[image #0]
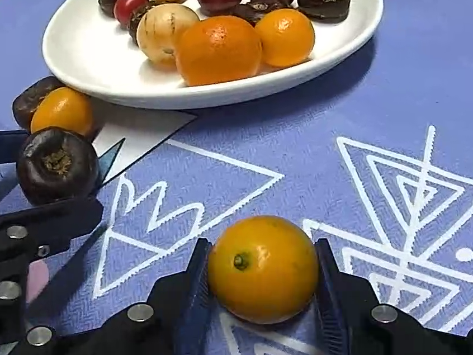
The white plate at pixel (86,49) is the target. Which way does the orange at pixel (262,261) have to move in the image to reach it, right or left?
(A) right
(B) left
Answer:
B
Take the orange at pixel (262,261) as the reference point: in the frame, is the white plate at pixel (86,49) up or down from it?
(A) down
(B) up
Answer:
B
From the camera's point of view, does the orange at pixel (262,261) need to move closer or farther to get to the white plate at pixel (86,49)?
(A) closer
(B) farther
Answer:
B
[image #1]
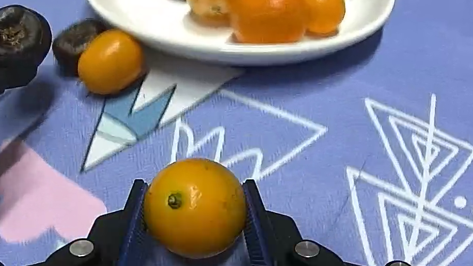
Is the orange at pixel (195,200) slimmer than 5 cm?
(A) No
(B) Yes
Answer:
B
